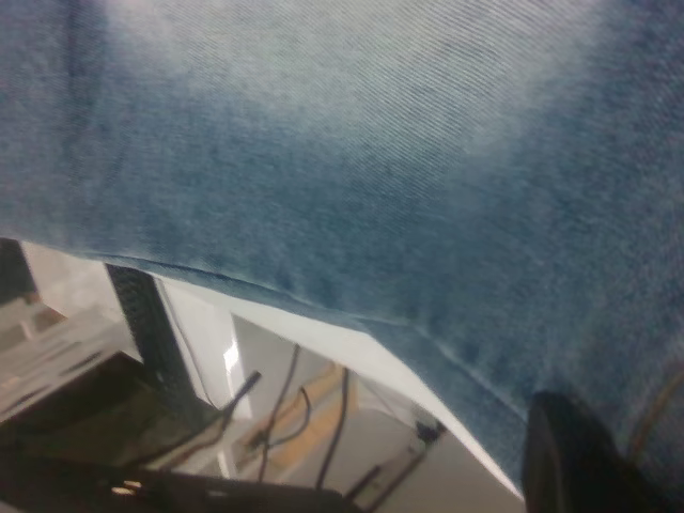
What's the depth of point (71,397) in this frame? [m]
About 1.299 m

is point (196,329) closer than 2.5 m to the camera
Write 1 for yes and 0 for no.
1

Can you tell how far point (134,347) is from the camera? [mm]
About 1358 mm

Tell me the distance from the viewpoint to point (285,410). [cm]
About 127.3 cm

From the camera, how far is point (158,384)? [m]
About 1.309 m

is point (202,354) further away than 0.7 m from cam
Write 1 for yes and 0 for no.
1

